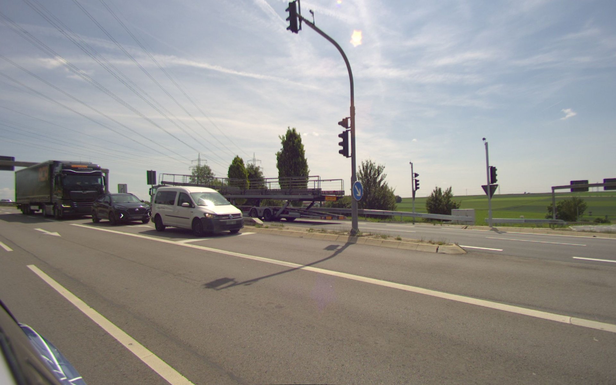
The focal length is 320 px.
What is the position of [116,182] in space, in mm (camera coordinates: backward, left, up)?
(-49005, 28522, 1299)

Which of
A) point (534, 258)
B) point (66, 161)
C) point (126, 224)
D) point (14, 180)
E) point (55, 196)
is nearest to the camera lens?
point (534, 258)

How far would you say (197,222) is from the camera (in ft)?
37.5

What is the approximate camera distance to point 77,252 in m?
8.63

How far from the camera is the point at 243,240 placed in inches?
400

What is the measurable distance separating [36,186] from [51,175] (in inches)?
179

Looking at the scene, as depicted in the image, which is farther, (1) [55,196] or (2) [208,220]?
(1) [55,196]

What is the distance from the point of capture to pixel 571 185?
50897 millimetres

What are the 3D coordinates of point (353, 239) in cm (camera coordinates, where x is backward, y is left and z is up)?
(-947, -148, -139)

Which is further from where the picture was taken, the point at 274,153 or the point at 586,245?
the point at 274,153

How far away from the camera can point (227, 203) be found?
41.6 feet

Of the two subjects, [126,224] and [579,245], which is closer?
[579,245]

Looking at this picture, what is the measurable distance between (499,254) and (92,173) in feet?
78.7

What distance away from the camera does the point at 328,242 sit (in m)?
9.51

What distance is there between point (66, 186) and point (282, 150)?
782 inches

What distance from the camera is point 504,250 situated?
27.9 ft

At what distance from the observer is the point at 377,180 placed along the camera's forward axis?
3078cm

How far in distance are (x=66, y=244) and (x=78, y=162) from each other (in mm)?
16566

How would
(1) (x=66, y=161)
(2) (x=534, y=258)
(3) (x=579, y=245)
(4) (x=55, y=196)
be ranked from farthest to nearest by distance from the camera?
(1) (x=66, y=161)
(4) (x=55, y=196)
(3) (x=579, y=245)
(2) (x=534, y=258)

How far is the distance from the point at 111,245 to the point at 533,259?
36.7 feet

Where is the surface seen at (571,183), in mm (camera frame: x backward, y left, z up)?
(-51787, -43482, 1340)

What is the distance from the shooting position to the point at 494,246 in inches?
363

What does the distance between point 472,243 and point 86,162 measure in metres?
25.8
